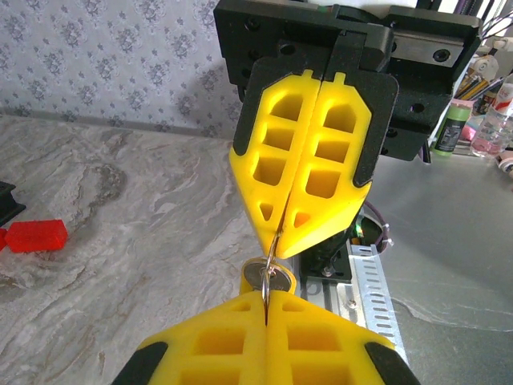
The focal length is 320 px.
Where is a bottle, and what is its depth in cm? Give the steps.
Location: (460, 108)
Opposite edges: (439, 154), (464, 101)
Span in pixels = √((464 − 439)² + (154 − 101)²) = 59 px
True span ≈ 12.0 cm
Distance from the camera = focal length × true span / span in pixels = 320 × 12.0 / 59 = 65.1 cm
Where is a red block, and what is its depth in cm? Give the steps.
Location: (38, 236)
Opposite edges: (35, 222), (37, 250)
Span in pixels = √((37 − 35)² + (250 − 222)²) = 28 px
True span ≈ 3.8 cm
Distance from the camera = focal length × true span / span in pixels = 320 × 3.8 / 28 = 43.4 cm
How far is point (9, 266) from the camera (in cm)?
39.2
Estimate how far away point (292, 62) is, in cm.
11.4
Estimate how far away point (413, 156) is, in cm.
15.7
